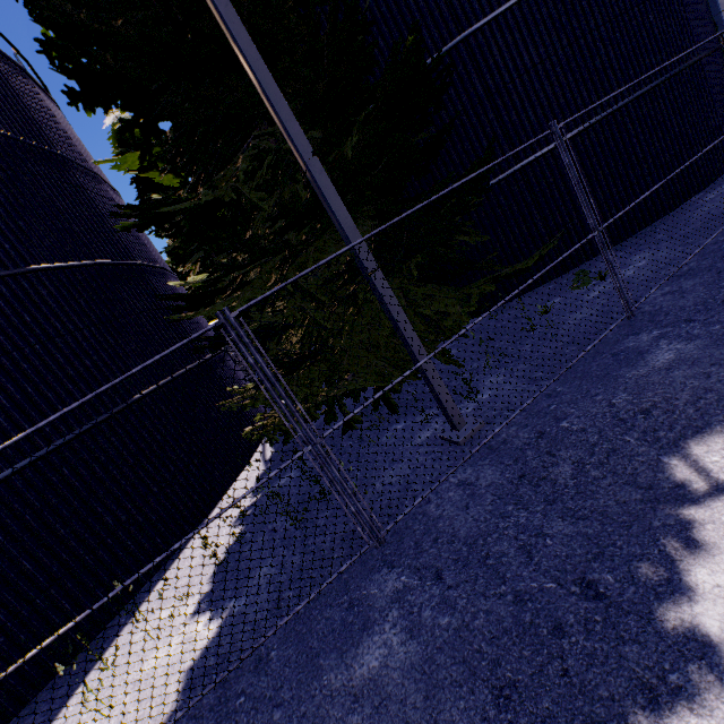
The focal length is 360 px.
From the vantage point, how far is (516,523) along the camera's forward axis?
11.9ft

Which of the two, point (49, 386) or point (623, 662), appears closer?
point (623, 662)

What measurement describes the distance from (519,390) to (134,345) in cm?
812

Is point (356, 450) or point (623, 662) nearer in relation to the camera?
point (623, 662)

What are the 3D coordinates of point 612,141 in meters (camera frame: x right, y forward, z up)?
(6.09, 8.80, 5.35)

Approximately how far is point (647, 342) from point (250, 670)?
617cm

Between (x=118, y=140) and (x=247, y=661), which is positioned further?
(x=118, y=140)

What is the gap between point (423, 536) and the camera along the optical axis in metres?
3.99

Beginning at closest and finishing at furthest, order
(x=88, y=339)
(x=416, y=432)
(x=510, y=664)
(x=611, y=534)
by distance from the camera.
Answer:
(x=510, y=664)
(x=611, y=534)
(x=416, y=432)
(x=88, y=339)

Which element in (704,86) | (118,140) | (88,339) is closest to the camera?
(88,339)

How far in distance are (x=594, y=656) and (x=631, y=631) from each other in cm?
32

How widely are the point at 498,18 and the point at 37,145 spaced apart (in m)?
11.0

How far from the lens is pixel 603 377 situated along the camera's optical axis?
4762 millimetres

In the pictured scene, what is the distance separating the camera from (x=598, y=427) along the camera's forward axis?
4133mm

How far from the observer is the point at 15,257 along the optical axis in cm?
686

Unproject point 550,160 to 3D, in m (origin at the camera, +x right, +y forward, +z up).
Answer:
(4.59, 8.83, 4.92)

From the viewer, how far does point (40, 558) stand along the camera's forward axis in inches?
224

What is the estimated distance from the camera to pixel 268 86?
4270 millimetres

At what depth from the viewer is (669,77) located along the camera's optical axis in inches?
348

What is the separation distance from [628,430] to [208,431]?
27.9 feet

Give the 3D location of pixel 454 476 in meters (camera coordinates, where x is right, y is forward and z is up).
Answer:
(1.17, 4.61, -1.46)

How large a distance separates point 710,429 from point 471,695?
3.26 meters

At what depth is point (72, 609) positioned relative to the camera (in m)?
5.80
